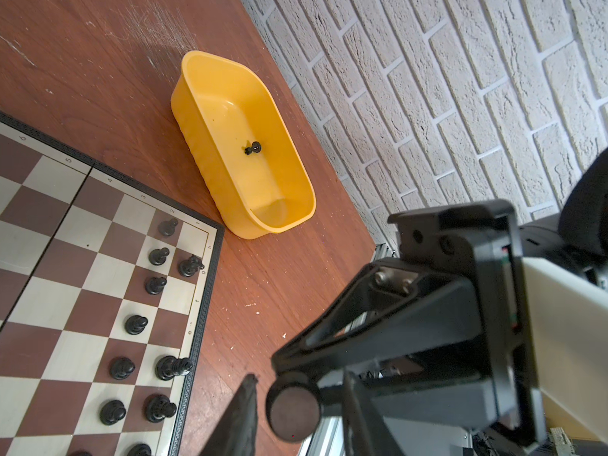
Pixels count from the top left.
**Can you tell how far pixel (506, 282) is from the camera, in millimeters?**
98 millimeters.

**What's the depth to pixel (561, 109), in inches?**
19.6 inches.

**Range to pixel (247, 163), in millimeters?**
440 millimeters.

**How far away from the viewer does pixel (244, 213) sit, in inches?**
13.1 inches.

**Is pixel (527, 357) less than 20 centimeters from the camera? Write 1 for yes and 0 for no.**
1

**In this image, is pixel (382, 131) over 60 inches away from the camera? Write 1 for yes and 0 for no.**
0

